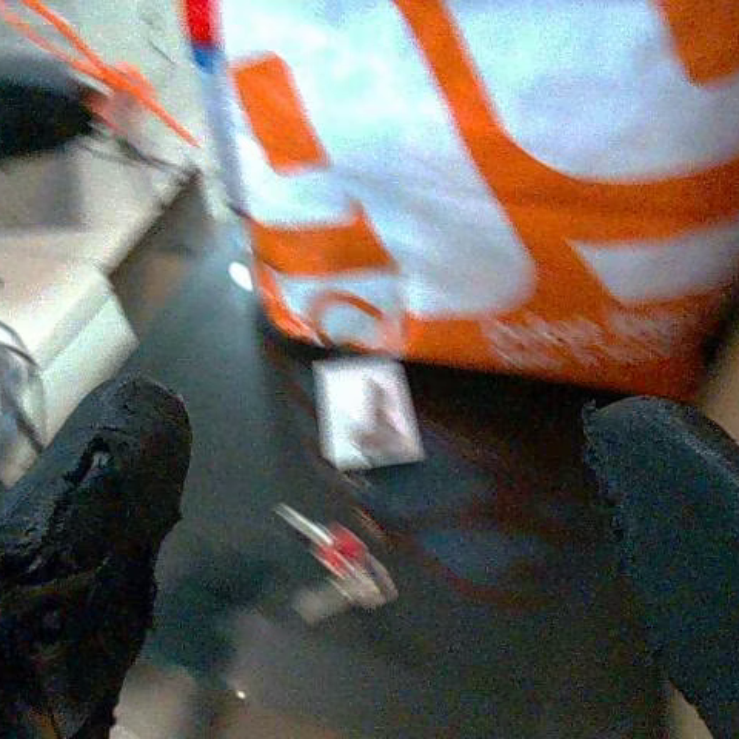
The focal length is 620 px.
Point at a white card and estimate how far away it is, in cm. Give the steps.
Location: (368, 424)
Opposite edges: (317, 417), (412, 407)
Span in the image = √((412 - 317)² + (417 - 407)²) = 96 px
Physical span ≈ 5.8 cm
Distance = focal length × physical span / span in the image = 620 × 5.8 / 96 = 37.5 cm
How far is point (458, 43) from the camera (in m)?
0.240
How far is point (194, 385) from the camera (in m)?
0.413
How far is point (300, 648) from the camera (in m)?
0.289
